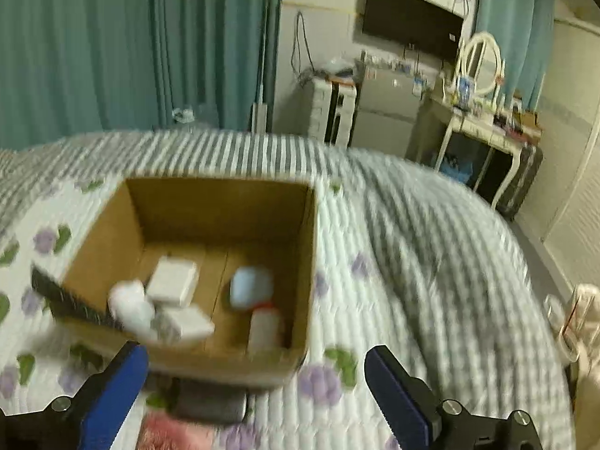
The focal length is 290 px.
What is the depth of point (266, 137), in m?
0.551
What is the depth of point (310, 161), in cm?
49.8
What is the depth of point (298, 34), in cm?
148.1
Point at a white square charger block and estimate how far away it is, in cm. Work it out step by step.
Location: (173, 281)
Edges: (150, 278), (196, 286)
Span in the image = √((196 - 150)² + (286 - 278)²) = 47 px
Physical span ≈ 5.4 cm
Distance = focal length · physical span / span in the image = 290 · 5.4 / 47 = 33.3 cm
